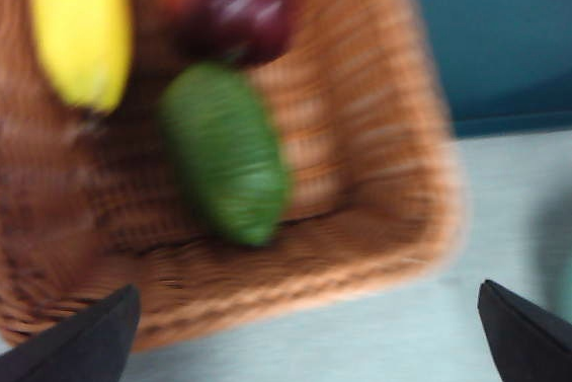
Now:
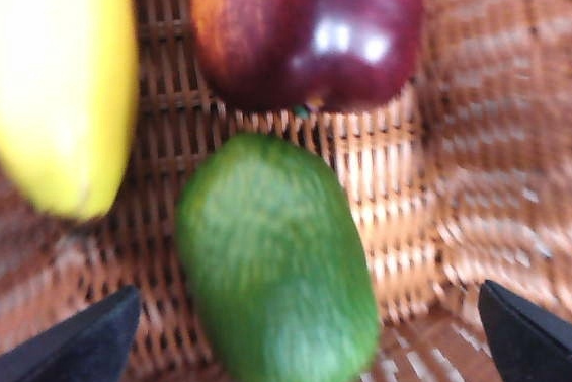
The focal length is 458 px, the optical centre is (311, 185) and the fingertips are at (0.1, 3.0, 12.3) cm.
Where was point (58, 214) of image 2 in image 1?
[82, 104]
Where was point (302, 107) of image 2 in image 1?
[227, 53]
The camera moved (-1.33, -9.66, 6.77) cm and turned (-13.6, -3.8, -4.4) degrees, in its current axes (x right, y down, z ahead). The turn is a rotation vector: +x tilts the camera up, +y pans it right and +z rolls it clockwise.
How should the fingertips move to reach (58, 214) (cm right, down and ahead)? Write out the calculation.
In image 1: (82, 104)
Lens distortion: small
Without the rotation = (82, 104) rotated by (13.6, 3.8, 4.4) degrees = (114, -28)
Disparity in y = -28 − 214 = -242 px
Pixels from centre = -28 − 185 = -213 px
Depth = (focal length × move down − pixels from centre × move ahead) ÷ disparity = (458 × (-9.66) − (-213) × 6.77) ÷ (-242) = (-4424.28 − (-1442.01)) ÷ (-242) = -2982.27 ÷ (-242) = 12.3 cm
Right of the camera = (x − centre x) × depth ÷ focal length = (58 − 311) × 12.3 ÷ 458 = -6.8 cm
Down from the camera = (y − centre y) × depth ÷ focal length = (214 − 185) × 12.3 ÷ 458 = 0.8 cm
Offset = (right, down, depth) − fingertips = (-6.8, 0.8, 12.3) − (0.1, 3.0, 12.3) = (-6.9, -2.2, 0.0) cm
Between the fingers? no
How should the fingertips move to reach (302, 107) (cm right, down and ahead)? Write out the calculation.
In image 1: (227, 53)
Lens distortion: small
Without the rotation = (227, 53) rotated by (13.6, 3.8, 4.4) degrees = (267, -80)
Disparity in y = -80 − 107 = -187 px
Pixels from centre = -80 − 185 = -265 px
Depth = (focal length × move down − pixels from centre × move ahead) ÷ disparity = (458 × (-9.66) − (-265) × 6.77) ÷ (-187) = (-4424.28 − (-1794.05)) ÷ (-187) = -2630.23 ÷ (-187) = 14.1 cm
Right of the camera = (x − centre x) × depth ÷ focal length = (302 − 311) × 14.1 ÷ 458 = -0.3 cm
Down from the camera = (y − centre y) × depth ÷ focal length = (107 − 185) × 14.1 ÷ 458 = -2.4 cm
Offset = (right, down, depth) − fingertips = (-0.3, -2.4, 14.1) − (0.1, 3.0, 12.3) = (-0.4, -5.4, 1.8) cm
Between the fingers? no
